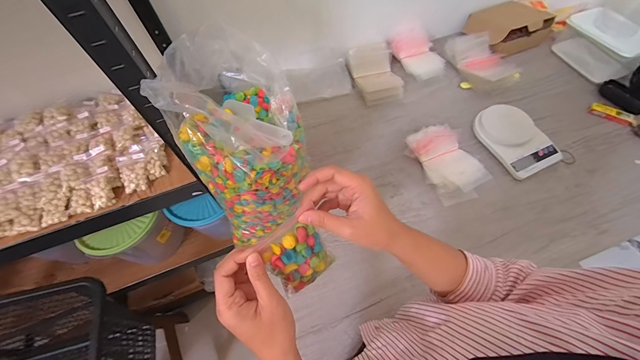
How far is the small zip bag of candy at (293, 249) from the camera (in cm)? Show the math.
Endpoints: (275, 229), (315, 280)
Physical span ≈ 7.1 cm
Span in pixels = √((315 − 275)² + (280 − 229)²) = 65 px
Focal length ≈ 280 px
Distance from the camera = focal length × physical span ÷ span in pixels = 280 × 7.1 ÷ 65 = 30.6 cm
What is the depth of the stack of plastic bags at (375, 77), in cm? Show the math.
Endpoints: (361, 44), (387, 101)
Physical span ≈ 16.7 cm
Span in pixels = √((387 − 361)² + (101 − 44)²) = 63 px
Distance from the camera = focal length × physical span ÷ span in pixels = 280 × 16.7 ÷ 63 = 74.2 cm
